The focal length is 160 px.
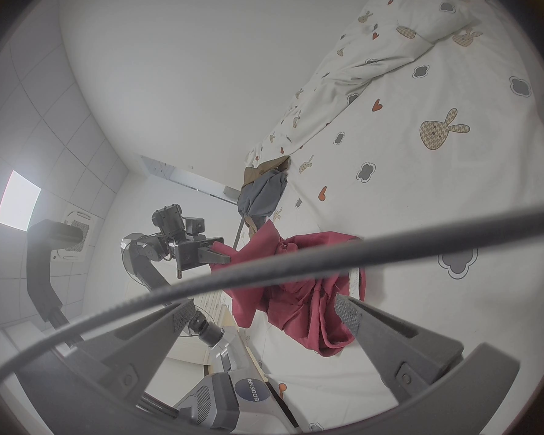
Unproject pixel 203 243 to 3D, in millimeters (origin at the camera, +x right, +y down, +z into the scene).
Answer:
(-134, 51, 292)

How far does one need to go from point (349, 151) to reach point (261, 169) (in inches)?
19.25

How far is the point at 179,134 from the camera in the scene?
1564 mm

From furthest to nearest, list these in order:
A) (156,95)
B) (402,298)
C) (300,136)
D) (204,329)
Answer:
1. (156,95)
2. (300,136)
3. (204,329)
4. (402,298)

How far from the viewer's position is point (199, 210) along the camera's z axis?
3112 mm

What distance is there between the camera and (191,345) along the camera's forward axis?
2.003m

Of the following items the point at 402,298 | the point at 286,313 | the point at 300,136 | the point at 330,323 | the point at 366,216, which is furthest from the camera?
the point at 300,136

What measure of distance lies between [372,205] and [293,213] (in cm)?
30.5

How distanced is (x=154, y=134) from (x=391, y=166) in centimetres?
242.4

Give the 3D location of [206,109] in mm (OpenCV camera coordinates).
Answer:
(-574, -978, 1198)

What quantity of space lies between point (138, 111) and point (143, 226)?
2096mm

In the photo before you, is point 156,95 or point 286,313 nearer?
point 286,313

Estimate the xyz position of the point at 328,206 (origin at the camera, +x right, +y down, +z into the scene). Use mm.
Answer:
(138, -26, 380)

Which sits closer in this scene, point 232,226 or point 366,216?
point 366,216

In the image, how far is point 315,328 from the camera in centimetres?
22.5

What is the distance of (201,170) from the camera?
2177 millimetres

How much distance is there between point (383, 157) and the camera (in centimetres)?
25.9

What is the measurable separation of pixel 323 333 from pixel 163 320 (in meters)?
0.234

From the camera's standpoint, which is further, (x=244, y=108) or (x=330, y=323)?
(x=244, y=108)

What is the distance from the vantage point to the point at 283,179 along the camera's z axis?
0.739 meters

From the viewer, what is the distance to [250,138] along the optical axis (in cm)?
144.1

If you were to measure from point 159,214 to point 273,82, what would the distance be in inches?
43.97

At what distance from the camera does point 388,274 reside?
0.605ft
